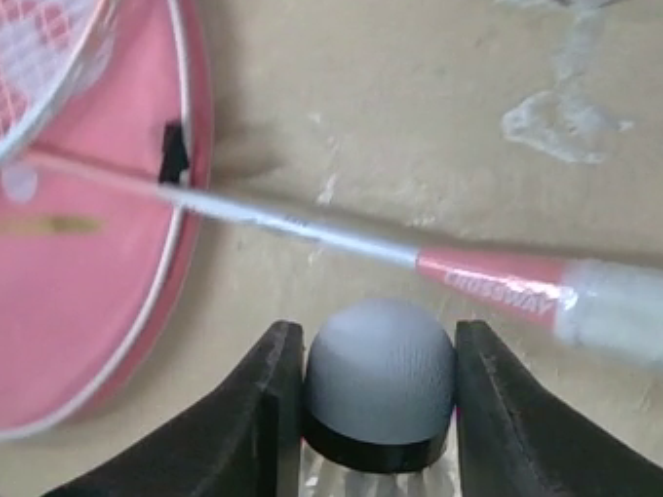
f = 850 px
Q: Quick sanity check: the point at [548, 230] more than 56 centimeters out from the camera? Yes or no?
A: No.
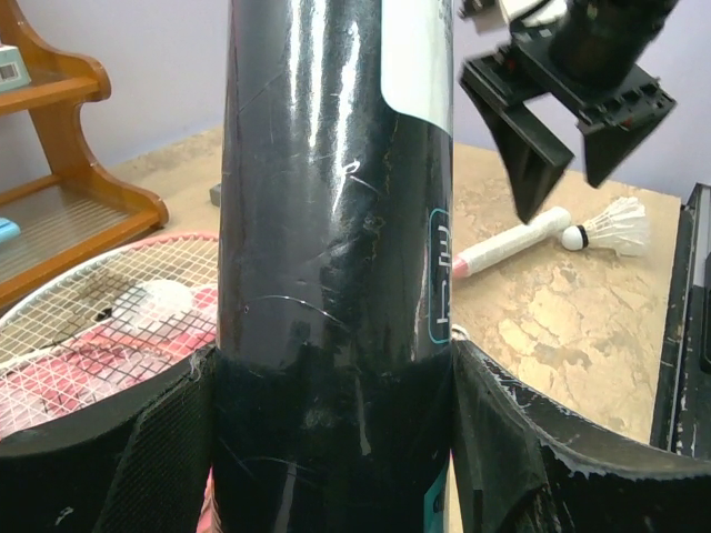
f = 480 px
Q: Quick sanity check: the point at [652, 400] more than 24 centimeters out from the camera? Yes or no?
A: Yes.
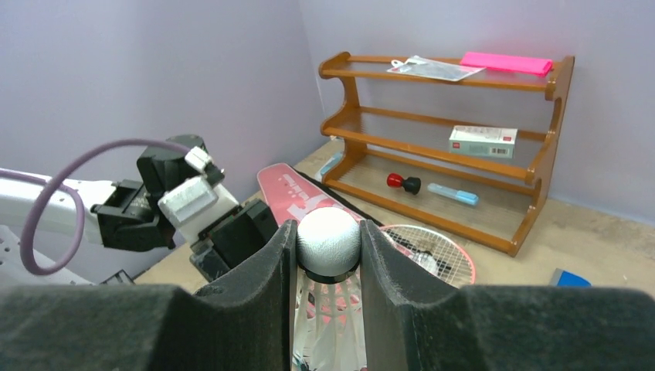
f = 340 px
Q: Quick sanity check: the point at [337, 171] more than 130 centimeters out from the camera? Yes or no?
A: No.
